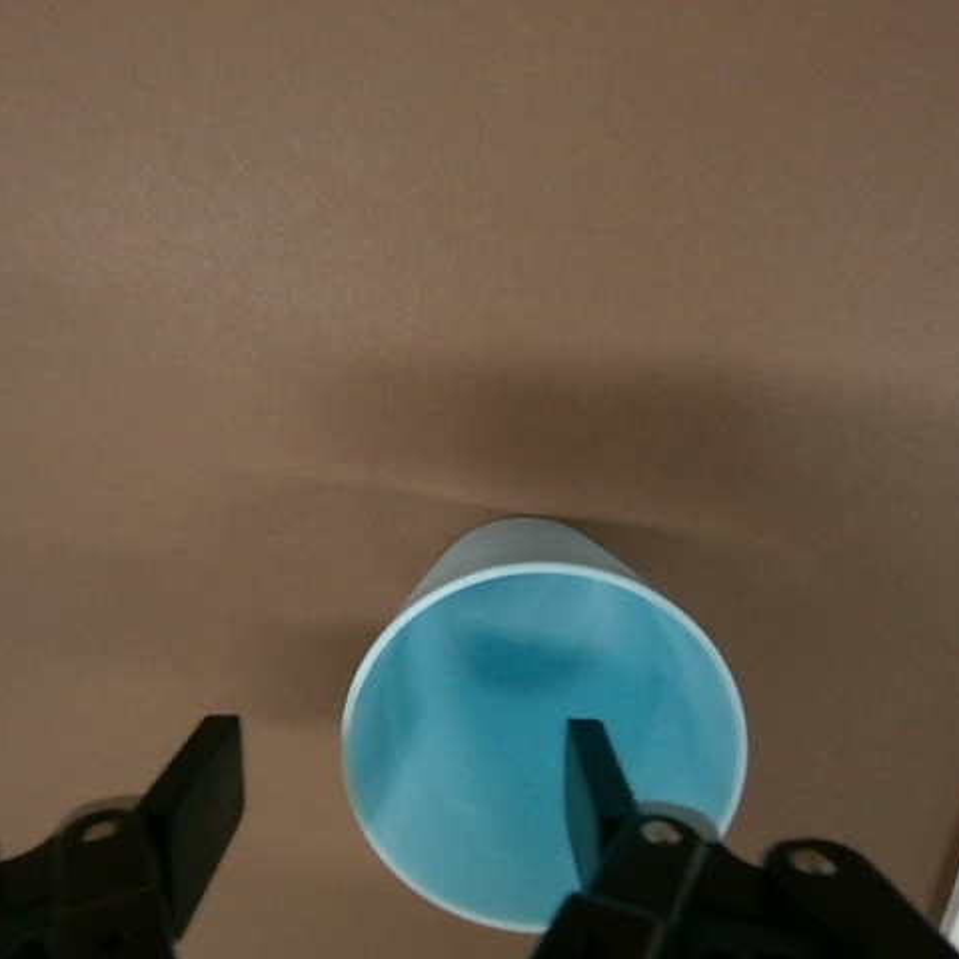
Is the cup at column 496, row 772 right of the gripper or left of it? right
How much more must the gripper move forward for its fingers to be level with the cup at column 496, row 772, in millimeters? approx. 30mm
